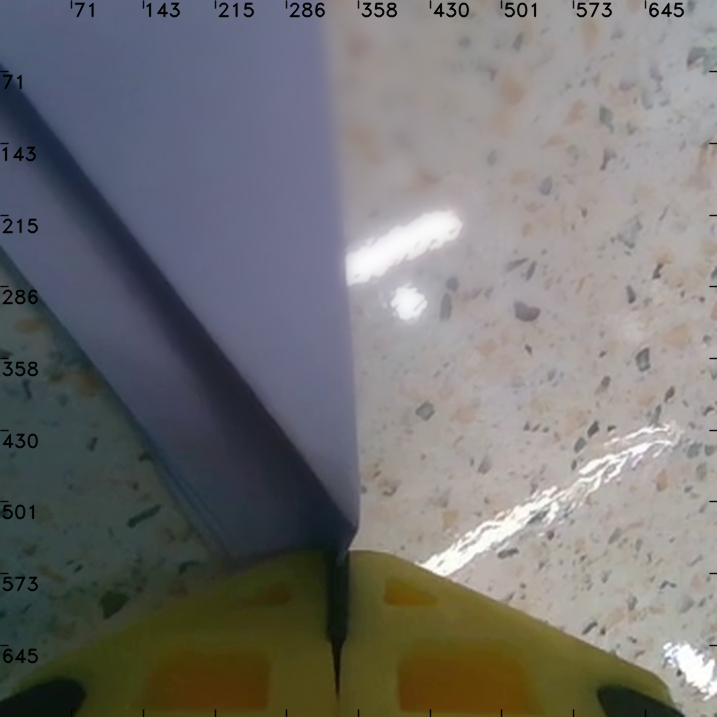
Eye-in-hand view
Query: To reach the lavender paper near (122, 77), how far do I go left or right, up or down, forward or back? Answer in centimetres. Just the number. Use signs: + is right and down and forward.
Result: [-1.9, -5.9, 0.2]
